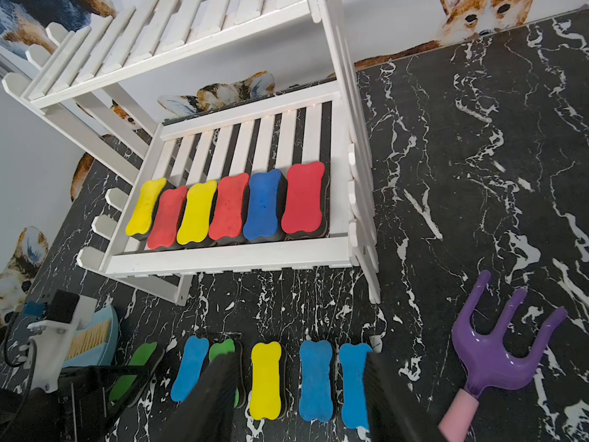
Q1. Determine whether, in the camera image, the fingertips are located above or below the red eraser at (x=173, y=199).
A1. below

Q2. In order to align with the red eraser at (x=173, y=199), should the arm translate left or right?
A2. left

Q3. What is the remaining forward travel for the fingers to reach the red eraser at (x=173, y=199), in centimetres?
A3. 23.3 cm

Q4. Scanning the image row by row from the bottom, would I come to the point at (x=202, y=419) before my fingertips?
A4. yes

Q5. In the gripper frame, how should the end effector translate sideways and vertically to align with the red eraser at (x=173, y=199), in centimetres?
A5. 14.7 cm left; 5.7 cm down

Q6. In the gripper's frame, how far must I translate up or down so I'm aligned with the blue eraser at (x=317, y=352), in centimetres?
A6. 19.8 cm down

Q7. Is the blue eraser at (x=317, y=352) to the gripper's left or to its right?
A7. right

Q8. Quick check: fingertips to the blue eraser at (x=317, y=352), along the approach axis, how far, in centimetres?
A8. 15.9 cm

